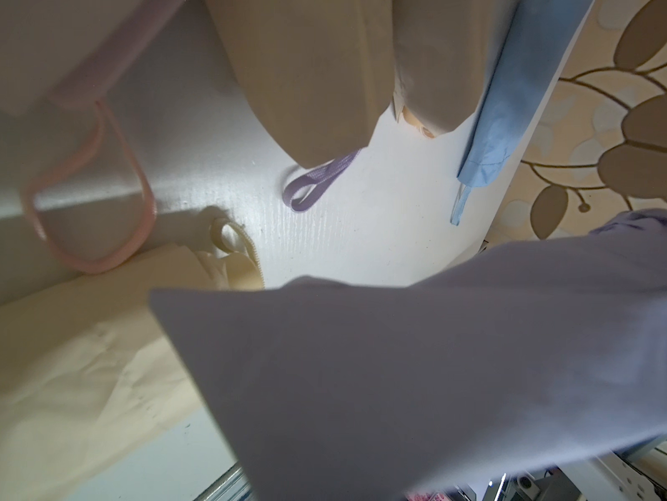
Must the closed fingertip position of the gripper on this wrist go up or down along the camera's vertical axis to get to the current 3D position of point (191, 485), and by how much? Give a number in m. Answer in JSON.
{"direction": "down", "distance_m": 0.125}

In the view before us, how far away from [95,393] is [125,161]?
7.0 centimetres

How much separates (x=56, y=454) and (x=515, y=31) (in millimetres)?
376

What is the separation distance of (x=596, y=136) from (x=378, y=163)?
0.546 m

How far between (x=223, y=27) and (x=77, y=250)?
0.087 m

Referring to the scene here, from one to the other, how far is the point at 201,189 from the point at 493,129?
29.2 cm

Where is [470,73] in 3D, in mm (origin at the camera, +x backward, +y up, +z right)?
(-156, 92, 75)

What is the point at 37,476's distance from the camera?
0.240ft

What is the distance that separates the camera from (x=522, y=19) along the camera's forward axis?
243 millimetres

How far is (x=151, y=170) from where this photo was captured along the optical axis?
4.03 inches

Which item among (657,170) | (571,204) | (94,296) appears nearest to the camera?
(94,296)

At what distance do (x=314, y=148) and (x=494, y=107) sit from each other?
0.257 m

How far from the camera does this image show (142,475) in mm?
173

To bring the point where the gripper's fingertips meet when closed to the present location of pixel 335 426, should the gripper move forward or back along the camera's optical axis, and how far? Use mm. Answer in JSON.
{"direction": "back", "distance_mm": 32}

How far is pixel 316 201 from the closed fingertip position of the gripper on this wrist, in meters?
0.106

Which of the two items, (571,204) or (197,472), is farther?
(571,204)

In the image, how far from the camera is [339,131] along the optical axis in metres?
0.108

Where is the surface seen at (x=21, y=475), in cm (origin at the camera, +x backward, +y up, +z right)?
(-7.0, -5.5, -8.1)

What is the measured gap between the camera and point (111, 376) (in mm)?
80

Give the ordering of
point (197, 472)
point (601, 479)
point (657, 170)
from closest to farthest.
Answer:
point (197, 472) < point (601, 479) < point (657, 170)

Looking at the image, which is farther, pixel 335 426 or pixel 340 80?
pixel 340 80

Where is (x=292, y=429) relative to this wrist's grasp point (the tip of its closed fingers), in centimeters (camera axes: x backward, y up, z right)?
(3.4, 1.3, -0.7)

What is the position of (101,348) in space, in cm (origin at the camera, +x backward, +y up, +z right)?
(-7.6, -2.6, -6.5)

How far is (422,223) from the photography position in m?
0.322

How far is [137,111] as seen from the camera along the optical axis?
9.1 cm

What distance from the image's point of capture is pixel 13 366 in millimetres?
66

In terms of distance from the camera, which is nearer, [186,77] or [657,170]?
[186,77]
